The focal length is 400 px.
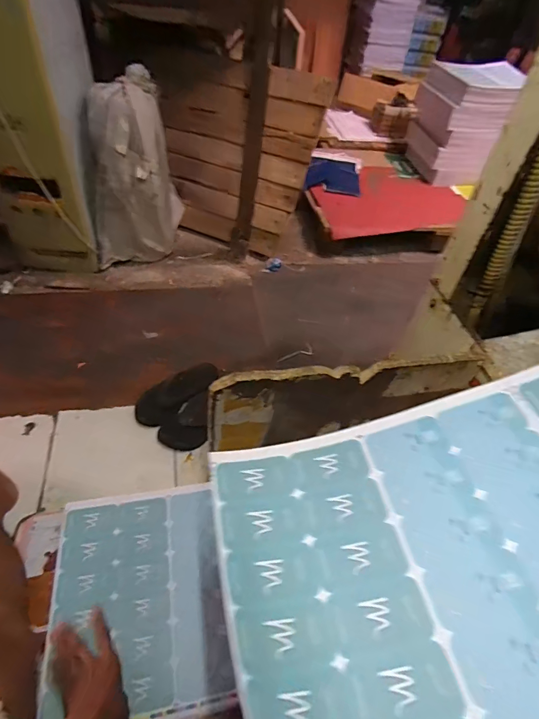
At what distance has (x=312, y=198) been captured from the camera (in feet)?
6.214

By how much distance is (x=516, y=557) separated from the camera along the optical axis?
1.291 feet

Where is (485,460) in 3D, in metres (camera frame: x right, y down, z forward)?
(0.253, 0.118, 0.466)

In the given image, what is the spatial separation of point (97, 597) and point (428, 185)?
7.473ft

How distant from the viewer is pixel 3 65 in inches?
41.05

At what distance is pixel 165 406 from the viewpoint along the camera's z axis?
1.078 metres

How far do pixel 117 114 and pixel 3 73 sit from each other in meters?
0.288

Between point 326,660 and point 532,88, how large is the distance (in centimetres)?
79.3

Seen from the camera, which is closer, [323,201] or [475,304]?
[475,304]

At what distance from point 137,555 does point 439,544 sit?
0.573m

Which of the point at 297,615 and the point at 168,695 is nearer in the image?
the point at 297,615

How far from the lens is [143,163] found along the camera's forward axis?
51.01 inches

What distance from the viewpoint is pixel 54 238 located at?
55.31 inches

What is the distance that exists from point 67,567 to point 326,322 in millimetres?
1029

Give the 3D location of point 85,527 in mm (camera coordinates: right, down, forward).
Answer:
(-356, 325, 770)

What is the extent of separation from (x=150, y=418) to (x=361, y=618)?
31.18 inches

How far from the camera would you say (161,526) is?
2.600 feet

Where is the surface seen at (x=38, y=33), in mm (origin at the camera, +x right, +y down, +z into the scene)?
(-601, -846, 1036)

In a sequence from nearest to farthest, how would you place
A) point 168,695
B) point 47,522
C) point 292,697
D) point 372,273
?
1. point 292,697
2. point 168,695
3. point 47,522
4. point 372,273

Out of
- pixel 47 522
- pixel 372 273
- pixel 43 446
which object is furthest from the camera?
pixel 372 273

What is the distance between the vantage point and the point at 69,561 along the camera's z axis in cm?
73.1

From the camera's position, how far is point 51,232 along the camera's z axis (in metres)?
1.384
